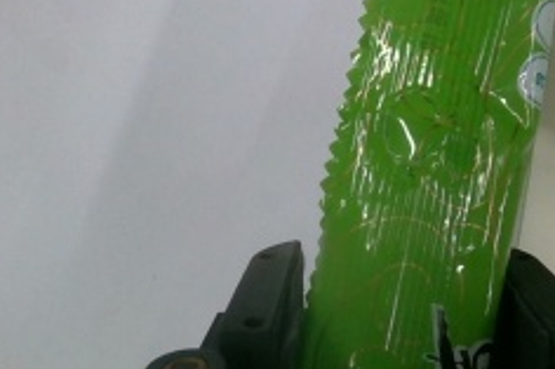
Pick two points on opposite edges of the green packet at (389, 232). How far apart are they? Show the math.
Physical size ~ 3.1 cm
Opposite edges: (322, 218), (506, 258)
Apparent size = sqrt((506 - 322)**2 + (258 - 218)**2) = 188 px
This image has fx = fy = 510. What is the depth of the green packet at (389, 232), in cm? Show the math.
Distance = focal length * physical size / apparent size = 510 * 3.1 / 188 = 8.4 cm
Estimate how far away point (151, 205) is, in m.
0.211
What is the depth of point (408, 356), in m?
0.081
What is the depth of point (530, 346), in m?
0.078
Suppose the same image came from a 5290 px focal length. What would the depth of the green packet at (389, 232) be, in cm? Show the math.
Distance = focal length * physical size / apparent size = 5290 * 3.1 / 188 = 87.2 cm
